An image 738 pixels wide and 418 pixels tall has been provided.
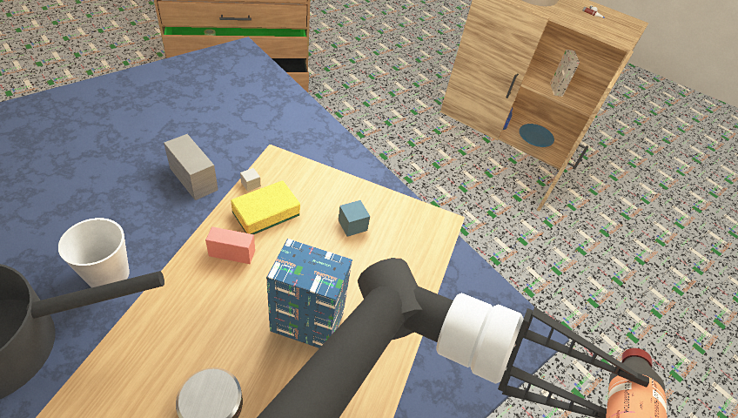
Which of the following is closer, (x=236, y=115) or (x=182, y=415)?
(x=182, y=415)

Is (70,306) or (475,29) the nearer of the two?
(70,306)

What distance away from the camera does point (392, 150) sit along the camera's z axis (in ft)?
7.358

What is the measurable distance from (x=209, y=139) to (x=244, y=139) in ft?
0.241

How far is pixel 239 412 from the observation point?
674 millimetres

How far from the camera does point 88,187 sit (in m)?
0.913

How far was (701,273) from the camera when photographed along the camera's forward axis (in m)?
1.978

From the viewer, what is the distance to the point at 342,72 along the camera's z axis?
2600mm

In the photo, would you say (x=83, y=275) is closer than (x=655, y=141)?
Yes

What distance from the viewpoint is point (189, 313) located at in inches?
30.38

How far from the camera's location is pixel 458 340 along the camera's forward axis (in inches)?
20.51

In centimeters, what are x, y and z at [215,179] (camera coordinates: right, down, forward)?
(-28.9, -5.5, 92.3)

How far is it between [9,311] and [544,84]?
2074 mm

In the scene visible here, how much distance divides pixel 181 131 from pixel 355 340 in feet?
2.489

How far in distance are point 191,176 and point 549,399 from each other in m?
0.673

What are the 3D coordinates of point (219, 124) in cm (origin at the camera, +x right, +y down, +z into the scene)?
(-32.6, -18.4, 107.1)

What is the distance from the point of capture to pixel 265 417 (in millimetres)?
354
